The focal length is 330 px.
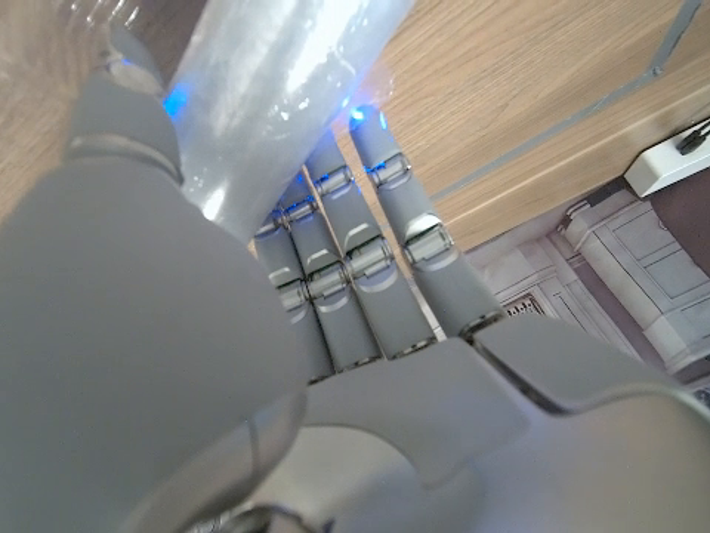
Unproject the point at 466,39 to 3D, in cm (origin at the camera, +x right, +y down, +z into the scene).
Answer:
(6.9, -13.4, 22.7)

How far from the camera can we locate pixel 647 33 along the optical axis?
0.300m

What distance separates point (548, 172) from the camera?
1.541 feet

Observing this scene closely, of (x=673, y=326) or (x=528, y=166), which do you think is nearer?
(x=528, y=166)

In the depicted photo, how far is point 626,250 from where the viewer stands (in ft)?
1.918

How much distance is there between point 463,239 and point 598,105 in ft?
0.812

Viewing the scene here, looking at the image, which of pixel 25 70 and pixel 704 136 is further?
pixel 704 136

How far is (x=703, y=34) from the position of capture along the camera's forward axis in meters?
0.334

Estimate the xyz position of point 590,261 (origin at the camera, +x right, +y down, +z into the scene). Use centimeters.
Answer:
(38.0, -0.7, 59.8)

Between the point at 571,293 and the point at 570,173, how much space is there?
19.2 centimetres

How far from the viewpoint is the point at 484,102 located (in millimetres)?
290

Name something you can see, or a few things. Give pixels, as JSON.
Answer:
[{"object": "plastic wrap", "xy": [275, 89]}]

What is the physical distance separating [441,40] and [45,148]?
0.240 m

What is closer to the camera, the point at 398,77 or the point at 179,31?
the point at 179,31

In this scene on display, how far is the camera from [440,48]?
22.3 centimetres

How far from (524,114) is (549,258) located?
35.6 centimetres

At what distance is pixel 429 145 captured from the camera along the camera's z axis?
0.309 m

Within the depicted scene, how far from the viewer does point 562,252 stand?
0.614m
